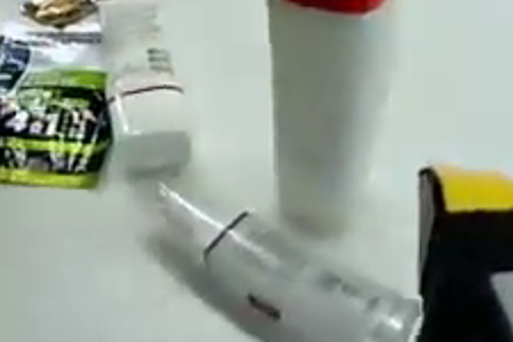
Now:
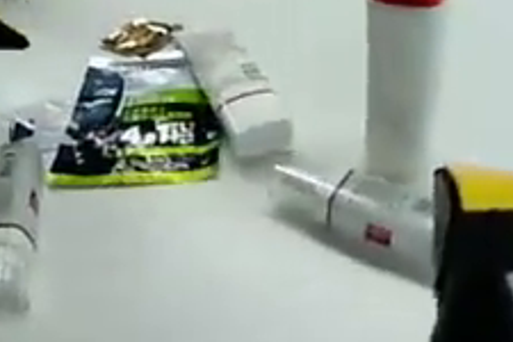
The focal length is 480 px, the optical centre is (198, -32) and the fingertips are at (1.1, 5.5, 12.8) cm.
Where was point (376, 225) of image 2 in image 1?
[259, 296]
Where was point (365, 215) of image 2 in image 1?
[249, 279]
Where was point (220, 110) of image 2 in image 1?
[112, 104]
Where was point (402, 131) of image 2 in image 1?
[322, 168]
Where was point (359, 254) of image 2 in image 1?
[239, 318]
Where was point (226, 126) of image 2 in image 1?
[115, 126]
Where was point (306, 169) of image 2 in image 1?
[195, 198]
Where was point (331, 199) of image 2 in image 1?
[212, 246]
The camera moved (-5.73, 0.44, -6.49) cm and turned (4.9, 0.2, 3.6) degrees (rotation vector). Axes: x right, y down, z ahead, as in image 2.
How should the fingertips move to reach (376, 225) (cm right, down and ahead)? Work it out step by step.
In image 1: (259, 296)
Lens distortion: noticeable, but triangulation still works here
Without the rotation = (259, 296) rotated by (-4.9, -0.2, -3.6) degrees = (284, 355)
Shift in y = 355 − 225 = 130 px
Pixels from centre = 355 − (-32) = 387 px
Depth = (focal length × move down − pixels from centre × move ahead) / shift = (480 × 0.44 − 387 × (-6.49)) / 130 = (211.2 − (-2511.63)) / 130 = 2722.83 / 130 = 20.9 cm
Right of the camera ≈ 9.1 cm
Down from the camera ≈ 13.2 cm
From the fingertips = (right, down, depth) − fingertips = (9.1, 13.2, 20.9) − (1.1, 5.5, 12.8) = (8.0, 7.7, 8.1) cm
Would closing now pinch that exact spot? no
